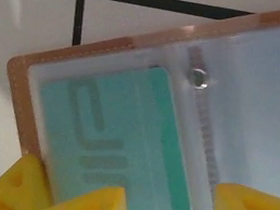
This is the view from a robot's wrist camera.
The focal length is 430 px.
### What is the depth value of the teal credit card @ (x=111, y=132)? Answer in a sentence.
From where the picture was taken, the teal credit card @ (x=111, y=132) is about 14.4 cm away.

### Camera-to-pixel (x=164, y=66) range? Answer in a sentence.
The distance between the camera and pixel (x=164, y=66) comes out to 13.9 cm.

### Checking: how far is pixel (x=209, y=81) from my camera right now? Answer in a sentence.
Pixel (x=209, y=81) sits 13.4 cm from the camera.

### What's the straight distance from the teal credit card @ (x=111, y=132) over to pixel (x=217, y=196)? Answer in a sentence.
The Euclidean distance from the teal credit card @ (x=111, y=132) to pixel (x=217, y=196) measures 6.3 cm.

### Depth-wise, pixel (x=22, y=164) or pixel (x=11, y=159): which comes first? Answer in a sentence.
Comparing pixel (x=22, y=164) and pixel (x=11, y=159), the smaller distance from the camera belongs to pixel (x=22, y=164).

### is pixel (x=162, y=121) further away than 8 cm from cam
Yes.

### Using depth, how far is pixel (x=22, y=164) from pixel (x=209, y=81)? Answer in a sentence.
Taking depth into account, pixel (x=22, y=164) and pixel (x=209, y=81) are 7.6 cm apart.

